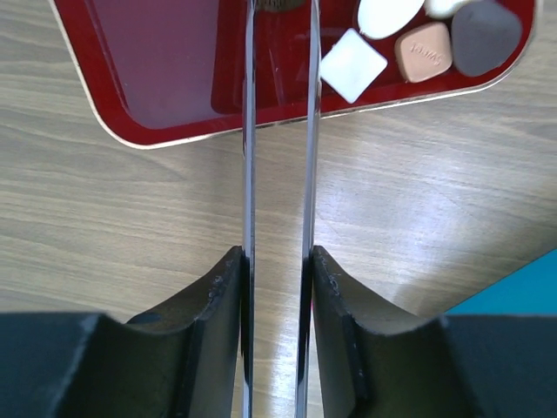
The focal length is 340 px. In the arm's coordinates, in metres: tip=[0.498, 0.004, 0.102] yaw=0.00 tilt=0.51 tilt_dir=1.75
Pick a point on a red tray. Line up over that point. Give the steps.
Red tray: pixel (159, 64)
Where the gripper would land: (291, 188)
Offset right in the image: about -0.080 m
Offset up in the image: about 0.079 m
Image right, in the arm's axes = (cos(yaw), sin(yaw)) = (cos(0.00), sin(0.00)) = (1.000, 0.000)
Image up, in the arm's axes = (-sin(yaw), cos(yaw)) = (0.000, 1.000)
Move = offset right * image right + offset up * image up = -0.080 * (1.000, 0.000) + 0.079 * (0.000, 1.000) = (-0.080, 0.079) m
Target = tip + move = (0.498, 0.004) + (-0.080, 0.079) = (0.418, 0.083) m
Distance to move = sqrt((-0.080)^2 + 0.079^2) = 0.112 m
Lined up to begin with (within 0.02 m)? 0.112 >= 0.02, so no
